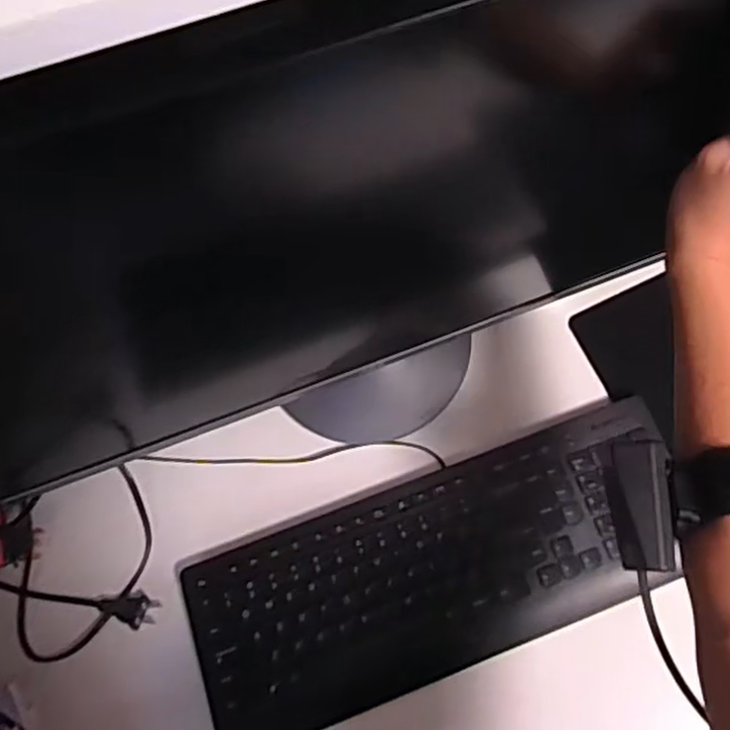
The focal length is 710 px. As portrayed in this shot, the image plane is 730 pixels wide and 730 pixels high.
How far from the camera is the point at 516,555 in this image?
0.600 m

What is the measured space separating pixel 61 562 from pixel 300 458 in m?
0.213

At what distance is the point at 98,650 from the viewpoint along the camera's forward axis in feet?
2.076

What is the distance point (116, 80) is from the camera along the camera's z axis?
61.1 cm

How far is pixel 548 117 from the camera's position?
62.5cm

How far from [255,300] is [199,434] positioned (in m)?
0.148

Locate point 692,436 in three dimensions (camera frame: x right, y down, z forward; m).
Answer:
(0.186, 0.038, 0.382)

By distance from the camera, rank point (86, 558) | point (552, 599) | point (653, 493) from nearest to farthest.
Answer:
point (653, 493), point (552, 599), point (86, 558)

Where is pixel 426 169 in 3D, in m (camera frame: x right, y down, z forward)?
(0.064, -0.194, 0.670)

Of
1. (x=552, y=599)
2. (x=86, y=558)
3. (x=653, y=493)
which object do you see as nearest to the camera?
(x=653, y=493)

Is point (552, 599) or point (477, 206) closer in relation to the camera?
point (552, 599)

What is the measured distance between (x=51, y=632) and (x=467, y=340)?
418 millimetres

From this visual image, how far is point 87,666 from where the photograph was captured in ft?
2.064

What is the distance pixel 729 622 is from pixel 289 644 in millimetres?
359

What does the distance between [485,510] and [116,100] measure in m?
0.471

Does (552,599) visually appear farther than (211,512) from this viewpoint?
No

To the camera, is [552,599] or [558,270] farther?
[558,270]

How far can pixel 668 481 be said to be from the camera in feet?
1.233

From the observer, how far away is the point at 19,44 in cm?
16.9

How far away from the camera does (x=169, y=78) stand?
617 mm

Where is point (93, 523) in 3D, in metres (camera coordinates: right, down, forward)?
(-0.223, 0.128, 0.652)

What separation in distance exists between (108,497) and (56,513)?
0.045 m

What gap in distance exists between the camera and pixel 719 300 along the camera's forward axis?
1.278 ft
